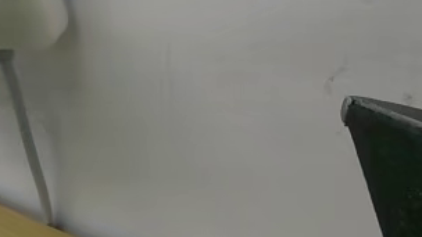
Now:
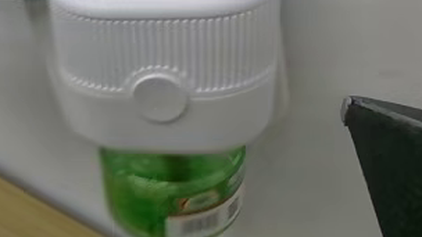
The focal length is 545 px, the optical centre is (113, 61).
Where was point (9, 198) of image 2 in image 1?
out of view
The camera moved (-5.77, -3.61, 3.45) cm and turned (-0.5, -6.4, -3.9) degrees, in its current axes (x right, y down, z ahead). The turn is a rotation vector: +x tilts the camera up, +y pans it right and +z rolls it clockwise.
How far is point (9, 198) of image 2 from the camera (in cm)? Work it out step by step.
In image 1: out of view, so can't triangulate
Depth: about 48.2 cm
